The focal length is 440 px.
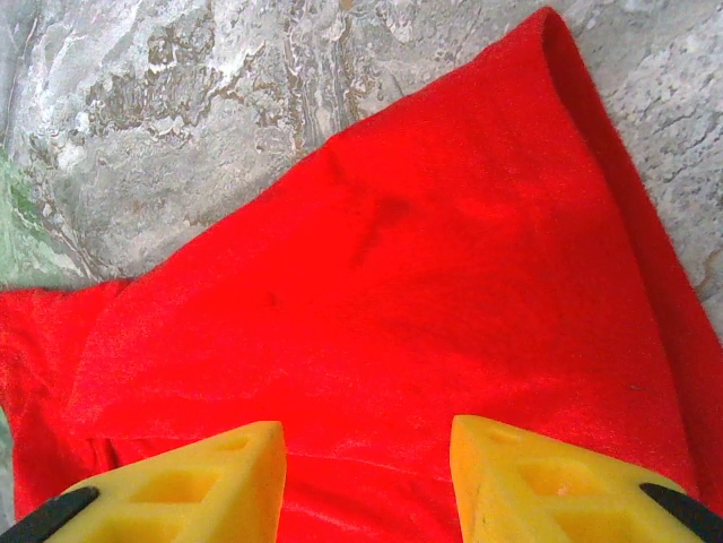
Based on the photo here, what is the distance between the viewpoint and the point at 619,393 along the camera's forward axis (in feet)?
0.359

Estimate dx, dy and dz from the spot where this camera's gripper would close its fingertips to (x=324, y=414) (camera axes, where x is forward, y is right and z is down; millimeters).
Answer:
(78, -16, 20)

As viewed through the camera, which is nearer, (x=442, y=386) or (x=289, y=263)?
(x=442, y=386)

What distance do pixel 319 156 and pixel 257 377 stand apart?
3.90 inches

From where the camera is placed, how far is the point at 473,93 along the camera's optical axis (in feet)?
0.361

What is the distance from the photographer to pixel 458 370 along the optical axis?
0.437 feet

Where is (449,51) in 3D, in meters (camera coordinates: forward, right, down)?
(0.123, 0.024, -0.062)

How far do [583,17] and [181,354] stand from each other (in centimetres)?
20.7

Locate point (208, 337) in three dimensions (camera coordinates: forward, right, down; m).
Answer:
(0.201, -0.071, 0.030)

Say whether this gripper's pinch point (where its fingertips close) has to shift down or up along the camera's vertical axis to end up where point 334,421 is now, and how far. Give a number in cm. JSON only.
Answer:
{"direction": "down", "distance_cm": 2.1}

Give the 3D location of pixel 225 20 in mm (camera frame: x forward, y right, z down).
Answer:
(170, -53, -97)

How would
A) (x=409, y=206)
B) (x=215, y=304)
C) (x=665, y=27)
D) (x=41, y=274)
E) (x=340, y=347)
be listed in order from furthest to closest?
(x=41, y=274) > (x=215, y=304) > (x=340, y=347) > (x=409, y=206) > (x=665, y=27)

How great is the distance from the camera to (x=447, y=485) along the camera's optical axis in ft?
0.499

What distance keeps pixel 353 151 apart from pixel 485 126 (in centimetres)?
4.1

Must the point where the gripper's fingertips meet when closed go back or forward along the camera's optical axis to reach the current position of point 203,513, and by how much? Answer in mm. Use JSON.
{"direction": "back", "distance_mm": 35}

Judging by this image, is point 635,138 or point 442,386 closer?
point 635,138

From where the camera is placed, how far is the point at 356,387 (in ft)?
0.516

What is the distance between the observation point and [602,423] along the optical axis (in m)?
0.112

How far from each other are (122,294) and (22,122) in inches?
6.97

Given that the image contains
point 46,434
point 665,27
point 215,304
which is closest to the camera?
point 665,27

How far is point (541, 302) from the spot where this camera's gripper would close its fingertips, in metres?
0.059

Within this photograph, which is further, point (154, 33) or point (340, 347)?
point (154, 33)

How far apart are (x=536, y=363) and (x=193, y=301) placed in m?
0.146

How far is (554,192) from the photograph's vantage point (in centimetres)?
10.8

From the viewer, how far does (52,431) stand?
36.5 centimetres

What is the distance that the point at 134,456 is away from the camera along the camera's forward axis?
299mm

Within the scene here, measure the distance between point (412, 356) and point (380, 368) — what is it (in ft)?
0.045
